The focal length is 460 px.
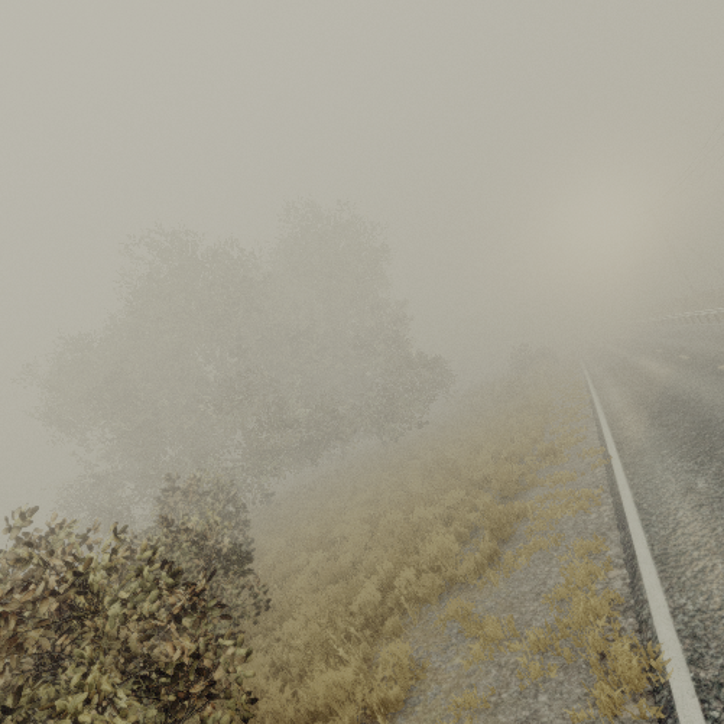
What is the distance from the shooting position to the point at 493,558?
27.0ft

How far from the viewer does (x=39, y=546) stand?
7.70 m

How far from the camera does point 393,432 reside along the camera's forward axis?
2970 cm

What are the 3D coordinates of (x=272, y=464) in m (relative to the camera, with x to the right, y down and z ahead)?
(-4.54, 5.11, 23.69)

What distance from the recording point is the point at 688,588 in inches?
196

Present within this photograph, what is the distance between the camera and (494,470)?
13.4m

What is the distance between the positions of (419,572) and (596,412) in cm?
1014

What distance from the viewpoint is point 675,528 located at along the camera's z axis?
6256mm

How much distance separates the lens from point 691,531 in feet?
19.7

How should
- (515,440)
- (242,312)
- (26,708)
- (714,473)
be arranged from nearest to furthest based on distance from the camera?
(26,708) → (714,473) → (515,440) → (242,312)

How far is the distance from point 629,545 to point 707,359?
43.1 feet

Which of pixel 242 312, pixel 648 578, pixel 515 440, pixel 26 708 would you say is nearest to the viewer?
pixel 26 708

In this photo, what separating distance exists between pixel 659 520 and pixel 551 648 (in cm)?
263

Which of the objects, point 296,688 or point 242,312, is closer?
point 296,688

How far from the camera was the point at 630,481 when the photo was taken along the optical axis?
336 inches

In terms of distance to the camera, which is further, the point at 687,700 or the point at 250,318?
the point at 250,318

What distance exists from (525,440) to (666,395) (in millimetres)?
4307

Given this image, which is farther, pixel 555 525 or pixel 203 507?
pixel 203 507

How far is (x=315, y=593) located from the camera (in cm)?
982

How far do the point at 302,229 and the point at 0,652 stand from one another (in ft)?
97.4

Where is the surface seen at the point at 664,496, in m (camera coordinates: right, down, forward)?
(4.63, 2.04, 7.31)

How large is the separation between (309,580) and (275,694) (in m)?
5.39
